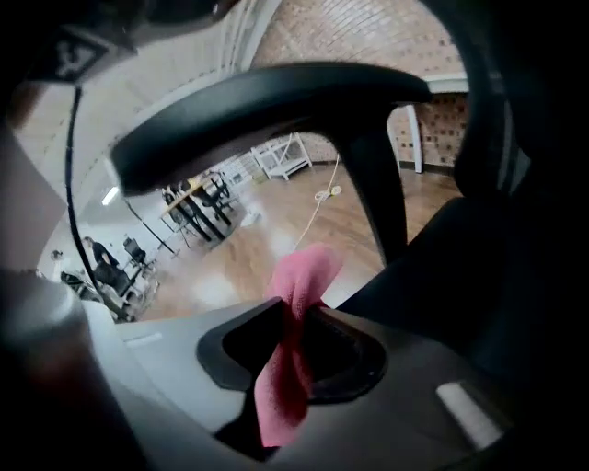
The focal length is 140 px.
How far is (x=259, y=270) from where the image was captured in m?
1.002

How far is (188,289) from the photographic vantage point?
1.218m

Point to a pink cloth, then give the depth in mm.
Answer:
(292, 345), 93 mm

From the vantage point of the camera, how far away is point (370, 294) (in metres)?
0.120

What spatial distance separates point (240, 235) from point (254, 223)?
0.227 meters

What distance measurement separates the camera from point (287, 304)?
10.0cm

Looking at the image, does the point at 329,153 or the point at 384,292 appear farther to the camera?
the point at 329,153

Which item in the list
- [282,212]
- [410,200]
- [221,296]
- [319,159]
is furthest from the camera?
[319,159]

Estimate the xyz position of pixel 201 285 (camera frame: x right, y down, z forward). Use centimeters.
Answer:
(-93.6, 54.0, 117.0)

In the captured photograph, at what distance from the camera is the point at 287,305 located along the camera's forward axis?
10.0 cm

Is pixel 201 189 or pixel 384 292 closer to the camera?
pixel 384 292

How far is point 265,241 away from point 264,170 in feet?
7.638

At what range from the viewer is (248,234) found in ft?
4.908

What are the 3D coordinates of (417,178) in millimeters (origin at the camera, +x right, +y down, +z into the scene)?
(1055, -463, 927)

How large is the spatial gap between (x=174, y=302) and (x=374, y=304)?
1.915 meters

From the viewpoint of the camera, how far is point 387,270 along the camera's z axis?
0.130m

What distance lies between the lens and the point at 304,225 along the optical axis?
3.871 ft

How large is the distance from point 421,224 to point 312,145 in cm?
204.2
